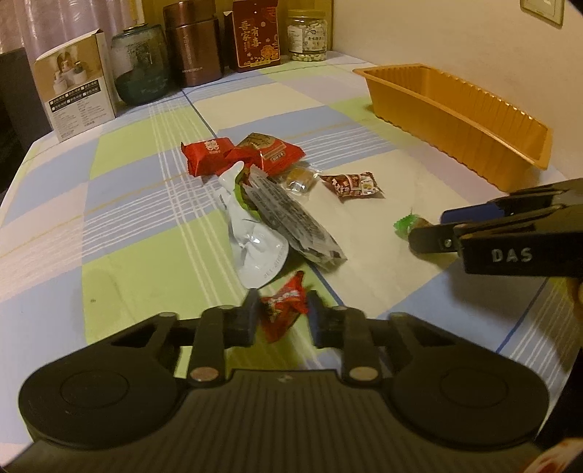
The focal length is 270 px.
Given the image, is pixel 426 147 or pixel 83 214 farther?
pixel 426 147

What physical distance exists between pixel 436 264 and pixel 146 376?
198 millimetres

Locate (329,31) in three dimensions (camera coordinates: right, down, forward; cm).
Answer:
(13.2, -57.6, 62.6)

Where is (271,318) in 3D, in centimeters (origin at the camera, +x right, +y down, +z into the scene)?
(-0.7, 5.0, 14.9)

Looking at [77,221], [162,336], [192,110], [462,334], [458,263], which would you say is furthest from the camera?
[192,110]

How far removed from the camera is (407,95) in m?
0.27

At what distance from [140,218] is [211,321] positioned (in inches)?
7.18

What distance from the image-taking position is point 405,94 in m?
0.27

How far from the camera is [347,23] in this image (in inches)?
22.55

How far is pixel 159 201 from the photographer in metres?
0.25

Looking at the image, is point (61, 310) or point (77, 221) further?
point (77, 221)

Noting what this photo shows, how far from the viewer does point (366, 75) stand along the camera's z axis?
29.4 cm

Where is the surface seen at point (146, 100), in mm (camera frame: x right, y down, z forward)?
(-271, -257, 447)

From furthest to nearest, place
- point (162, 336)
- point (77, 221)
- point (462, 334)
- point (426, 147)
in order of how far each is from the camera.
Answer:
point (426, 147)
point (77, 221)
point (462, 334)
point (162, 336)

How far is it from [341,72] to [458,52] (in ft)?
0.85

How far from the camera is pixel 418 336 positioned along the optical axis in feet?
0.26

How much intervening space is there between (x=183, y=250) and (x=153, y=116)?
1.036 feet

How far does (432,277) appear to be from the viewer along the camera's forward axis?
0.577 feet

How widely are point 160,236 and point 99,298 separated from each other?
75mm

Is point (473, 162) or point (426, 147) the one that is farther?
point (426, 147)

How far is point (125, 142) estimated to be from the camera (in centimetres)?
34.3

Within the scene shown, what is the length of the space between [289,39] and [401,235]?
0.59 metres

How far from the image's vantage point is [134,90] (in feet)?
1.39
